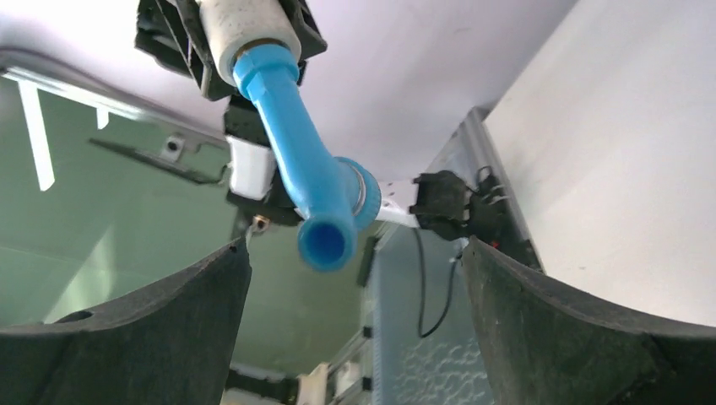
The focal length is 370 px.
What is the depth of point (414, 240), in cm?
84.0
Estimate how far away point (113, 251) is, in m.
1.202
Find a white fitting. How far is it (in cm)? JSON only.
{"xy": [242, 21], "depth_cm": 14.1}
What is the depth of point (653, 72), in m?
0.407
